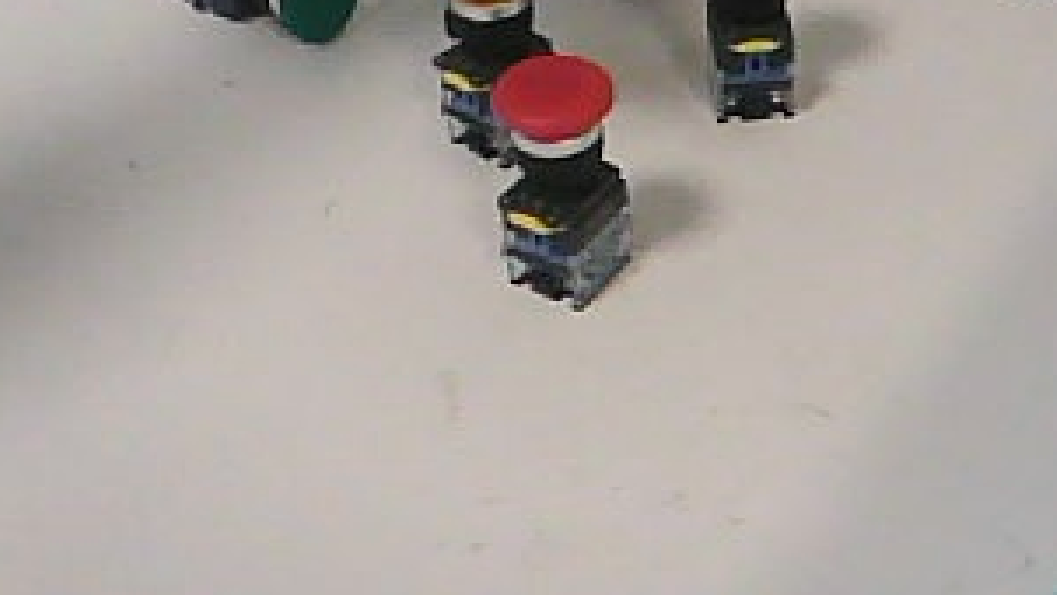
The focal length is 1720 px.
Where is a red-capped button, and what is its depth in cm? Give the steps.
Location: (558, 96)
Edges: (495, 98), (614, 98)
Apparent span = 614 − 495 = 119 px
True span ≈ 3.7 cm
Distance = focal length × true span ÷ apparent span = 1720 × 3.7 ÷ 119 = 53.5 cm
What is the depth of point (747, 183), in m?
0.63
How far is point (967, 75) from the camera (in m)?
0.67
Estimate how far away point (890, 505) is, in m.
0.52
